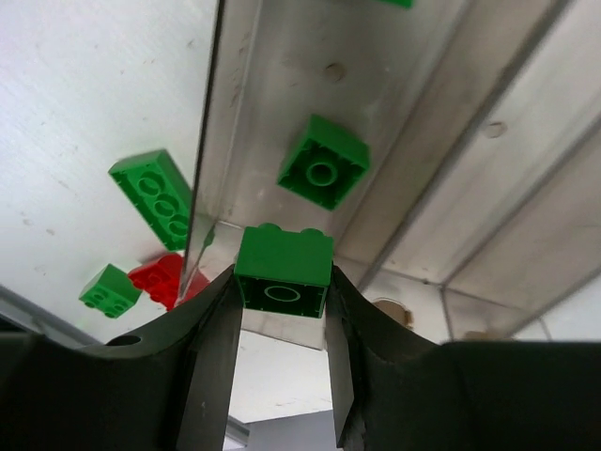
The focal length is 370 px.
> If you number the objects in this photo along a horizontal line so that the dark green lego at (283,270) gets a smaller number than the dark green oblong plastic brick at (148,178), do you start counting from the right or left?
right
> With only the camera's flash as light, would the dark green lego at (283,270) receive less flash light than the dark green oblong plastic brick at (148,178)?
no
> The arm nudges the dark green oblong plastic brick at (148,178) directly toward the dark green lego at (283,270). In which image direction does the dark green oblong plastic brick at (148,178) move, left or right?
right
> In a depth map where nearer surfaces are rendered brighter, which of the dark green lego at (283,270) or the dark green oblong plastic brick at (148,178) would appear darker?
the dark green oblong plastic brick
